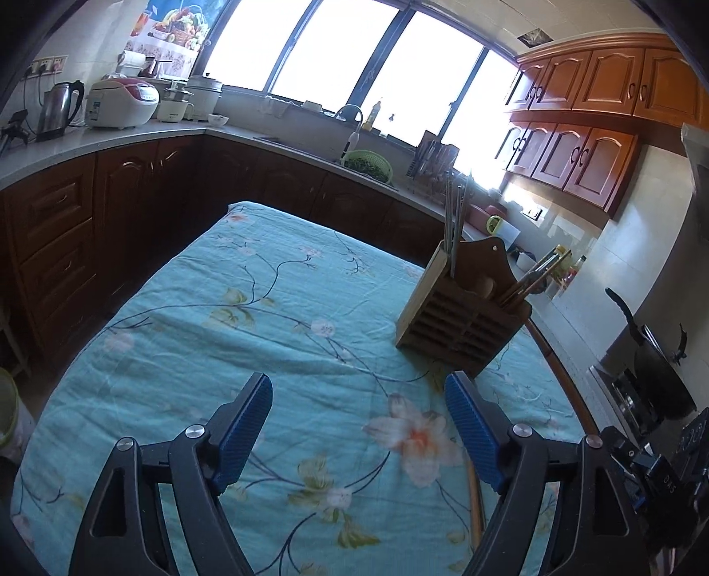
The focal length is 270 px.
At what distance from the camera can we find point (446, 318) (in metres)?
0.338

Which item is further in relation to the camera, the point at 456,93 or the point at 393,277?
the point at 456,93

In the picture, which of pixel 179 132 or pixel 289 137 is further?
pixel 289 137

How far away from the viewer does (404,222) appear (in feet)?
4.527

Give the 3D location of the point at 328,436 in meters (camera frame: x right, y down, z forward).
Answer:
(-0.023, 0.130, 0.216)

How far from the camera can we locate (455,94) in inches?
62.07

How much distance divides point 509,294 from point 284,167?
1.192 meters

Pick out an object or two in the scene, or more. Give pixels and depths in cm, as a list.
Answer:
- loose chopstick (475, 501): 19.2 cm
- holder (461, 319): 33.5 cm

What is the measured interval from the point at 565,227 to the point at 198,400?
1.745 meters

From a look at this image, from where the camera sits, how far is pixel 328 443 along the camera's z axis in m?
0.210

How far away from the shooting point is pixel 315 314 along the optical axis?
13.88 inches

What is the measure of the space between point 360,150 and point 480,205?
3.015 ft

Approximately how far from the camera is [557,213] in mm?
1297

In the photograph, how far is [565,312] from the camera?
0.868m

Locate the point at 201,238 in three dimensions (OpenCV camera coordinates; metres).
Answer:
(-0.246, -0.082, 0.389)

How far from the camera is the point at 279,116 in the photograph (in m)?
1.512

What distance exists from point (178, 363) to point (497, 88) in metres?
2.449

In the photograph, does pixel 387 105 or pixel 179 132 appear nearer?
pixel 179 132
